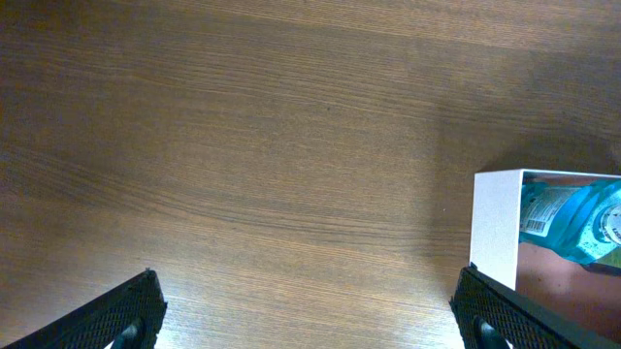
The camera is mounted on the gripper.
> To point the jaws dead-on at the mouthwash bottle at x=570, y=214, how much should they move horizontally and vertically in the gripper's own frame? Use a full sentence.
It's 22.7 centimeters right and 7.9 centimeters down in the gripper's frame.
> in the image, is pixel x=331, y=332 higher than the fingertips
No.
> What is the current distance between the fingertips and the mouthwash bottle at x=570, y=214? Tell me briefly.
I estimate 28.9 centimeters.
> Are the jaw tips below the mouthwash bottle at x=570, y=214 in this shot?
Yes.
